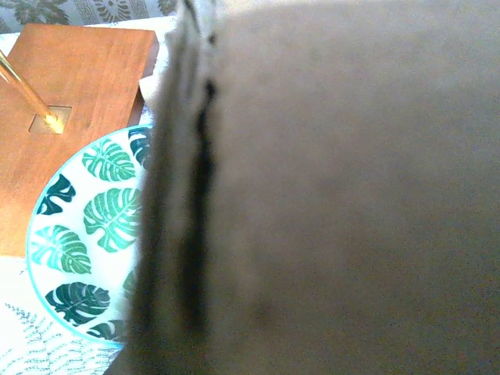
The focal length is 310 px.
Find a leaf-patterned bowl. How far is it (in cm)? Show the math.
Position in the image: (83, 224)
Edges: (71, 330), (95, 140)
Size in pixels = √((95 - 71)² + (330 - 140)²) = 192 px
Physical size ≈ 10.5 cm
Depth = focal length · physical size / size in pixels = 310 · 10.5 / 192 = 17.0 cm
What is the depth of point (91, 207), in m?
0.188
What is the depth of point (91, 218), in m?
0.188
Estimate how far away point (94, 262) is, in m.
0.183
